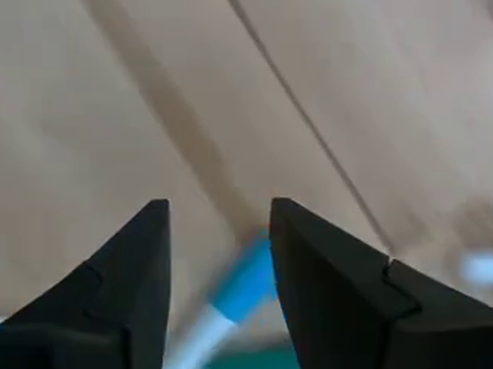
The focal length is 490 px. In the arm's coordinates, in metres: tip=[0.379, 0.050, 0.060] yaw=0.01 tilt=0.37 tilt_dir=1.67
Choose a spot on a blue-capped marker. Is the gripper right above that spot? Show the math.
Blue-capped marker: pixel (235, 298)
Spot straight below the gripper: (221, 196)
Error right in the picture ≈ 0.006 m
Error up in the picture ≈ -0.036 m
Picture right, in the arm's axes = (cos(yaw), sin(yaw)) = (cos(0.01), sin(0.01)) = (1.000, 0.010)
Picture up, in the arm's axes = (-sin(yaw), cos(yaw)) = (-0.010, 1.000)
Move = error right × picture right + error up × picture up = 0.006 × (1.000, 0.010) + (-0.036) × (-0.010, 1.000) = (0.006, -0.036) m
Goal = tip + move = (0.379, 0.050) + (0.006, -0.036) = (0.385, 0.014) m
Distance to move = √(0.006² + (-0.036)²) = 0.036 m
Lined up (within 0.02 m)? 0.036 ≥ 0.02, so no
